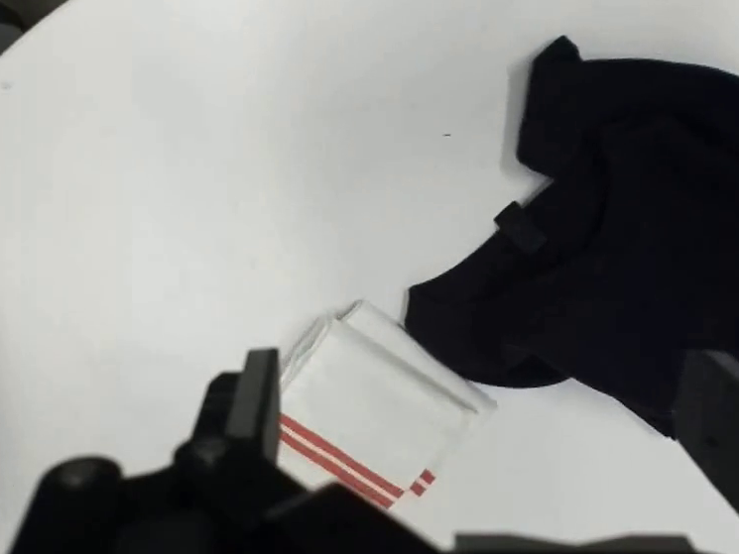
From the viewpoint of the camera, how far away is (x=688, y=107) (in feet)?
1.631

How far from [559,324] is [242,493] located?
0.452 metres

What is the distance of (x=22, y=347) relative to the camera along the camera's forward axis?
58.7cm

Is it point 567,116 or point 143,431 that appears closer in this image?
point 567,116

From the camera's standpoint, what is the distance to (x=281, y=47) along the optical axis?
0.508 metres

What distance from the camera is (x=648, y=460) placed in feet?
2.055

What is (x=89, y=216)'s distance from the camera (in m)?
0.549

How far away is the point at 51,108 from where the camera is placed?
1.706 feet

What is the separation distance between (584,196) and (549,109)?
69 mm

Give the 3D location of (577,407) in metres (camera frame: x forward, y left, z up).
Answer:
(0.608, -0.172, -0.109)

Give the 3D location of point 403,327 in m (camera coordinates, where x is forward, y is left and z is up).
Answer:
(0.580, -0.026, -0.041)

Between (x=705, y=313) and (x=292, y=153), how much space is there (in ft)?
1.044

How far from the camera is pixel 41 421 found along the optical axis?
612 millimetres

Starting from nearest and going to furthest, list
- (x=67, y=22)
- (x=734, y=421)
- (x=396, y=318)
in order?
(x=734, y=421) < (x=67, y=22) < (x=396, y=318)

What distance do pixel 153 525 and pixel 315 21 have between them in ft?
1.474

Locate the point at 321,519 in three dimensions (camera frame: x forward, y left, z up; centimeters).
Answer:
(9.2, 0.6, -3.1)

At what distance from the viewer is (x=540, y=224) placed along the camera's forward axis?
0.541 m

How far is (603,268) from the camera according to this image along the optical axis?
528 millimetres

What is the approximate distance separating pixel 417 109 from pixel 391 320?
0.165 meters

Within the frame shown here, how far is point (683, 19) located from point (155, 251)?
41.3cm

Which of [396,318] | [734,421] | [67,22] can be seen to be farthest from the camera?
[396,318]

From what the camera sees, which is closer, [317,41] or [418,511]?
[317,41]

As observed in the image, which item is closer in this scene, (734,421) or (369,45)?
(734,421)
